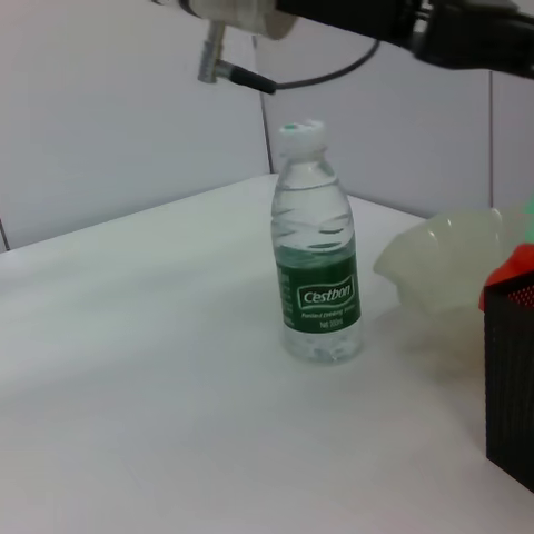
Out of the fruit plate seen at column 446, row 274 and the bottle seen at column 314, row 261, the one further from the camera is the fruit plate.
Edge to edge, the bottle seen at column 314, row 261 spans 58 millimetres.
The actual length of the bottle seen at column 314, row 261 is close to 178 millimetres.
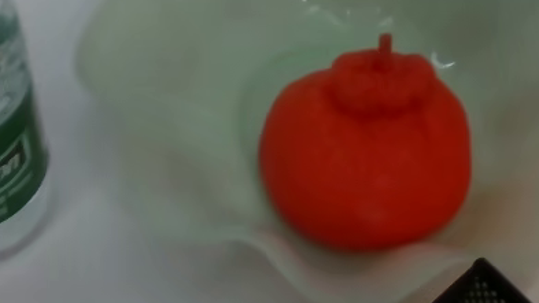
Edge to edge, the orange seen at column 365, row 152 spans 88 millimetres.
